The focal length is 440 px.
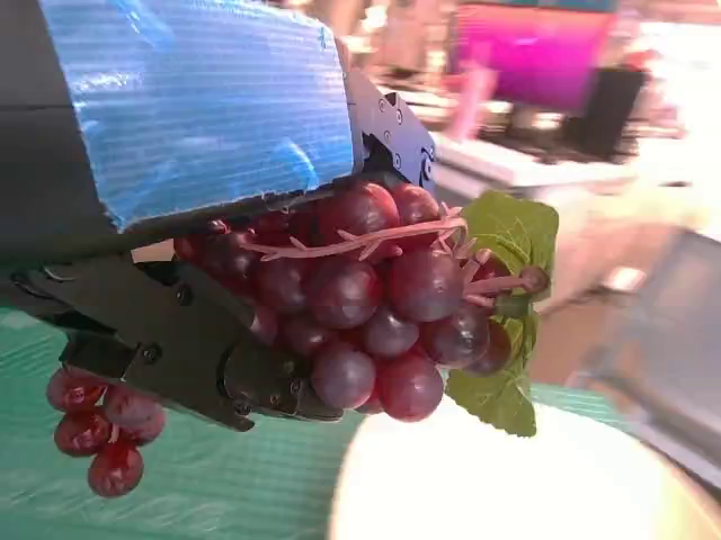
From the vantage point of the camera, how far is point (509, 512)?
0.30 meters

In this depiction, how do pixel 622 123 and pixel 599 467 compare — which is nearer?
pixel 599 467

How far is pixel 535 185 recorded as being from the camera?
4.997 ft

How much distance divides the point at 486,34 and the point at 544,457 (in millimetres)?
1831

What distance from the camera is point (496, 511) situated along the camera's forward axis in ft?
0.99

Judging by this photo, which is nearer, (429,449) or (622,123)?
(429,449)

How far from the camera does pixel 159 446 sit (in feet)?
1.00

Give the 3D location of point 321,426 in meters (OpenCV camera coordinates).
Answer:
(-0.030, 0.122, 0.350)

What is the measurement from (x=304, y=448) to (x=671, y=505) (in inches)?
9.86

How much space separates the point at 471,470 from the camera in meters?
0.32

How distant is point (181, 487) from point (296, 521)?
0.08 metres

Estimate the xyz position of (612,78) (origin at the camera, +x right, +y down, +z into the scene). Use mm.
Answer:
(1018, -784, 1759)

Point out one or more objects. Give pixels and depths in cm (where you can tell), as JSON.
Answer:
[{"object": "plate", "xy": [507, 484], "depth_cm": 31.7}, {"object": "grapes", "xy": [361, 299]}]

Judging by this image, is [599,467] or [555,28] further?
[555,28]

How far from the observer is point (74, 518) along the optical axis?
0.25 m

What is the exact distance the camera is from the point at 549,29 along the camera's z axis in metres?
1.69

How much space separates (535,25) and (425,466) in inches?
74.35

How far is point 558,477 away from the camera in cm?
32.4
